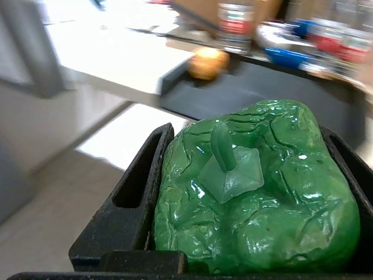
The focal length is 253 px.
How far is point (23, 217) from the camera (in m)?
1.142
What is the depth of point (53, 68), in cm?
54.5
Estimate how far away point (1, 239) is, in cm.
106.2
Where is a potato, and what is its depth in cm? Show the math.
Pixel: (207, 62)
Opposite edges: (205, 80), (212, 47)
Span in the image = sqrt((212 - 205)^2 + (80 - 47)^2) = 34 px
Actual span ≈ 7.7 cm
Distance = focal length * actual span / span in the image = 253 * 7.7 / 34 = 57.3 cm
